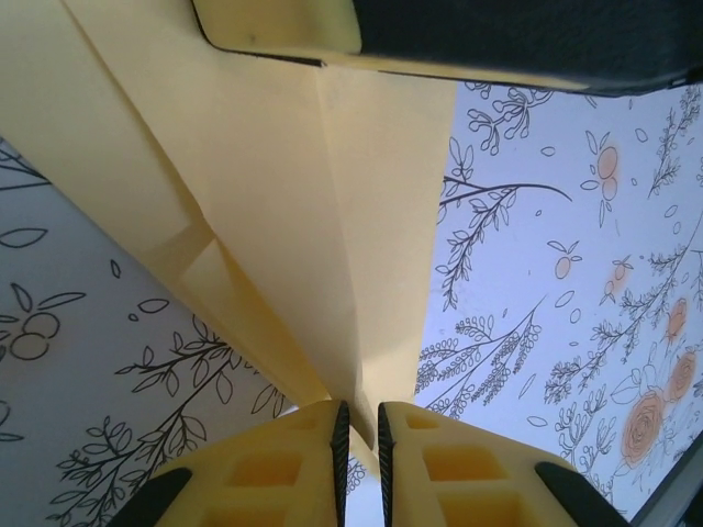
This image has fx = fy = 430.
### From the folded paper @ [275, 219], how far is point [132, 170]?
2.8 cm

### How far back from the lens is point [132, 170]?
7.6 cm

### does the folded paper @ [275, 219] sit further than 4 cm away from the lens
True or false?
true

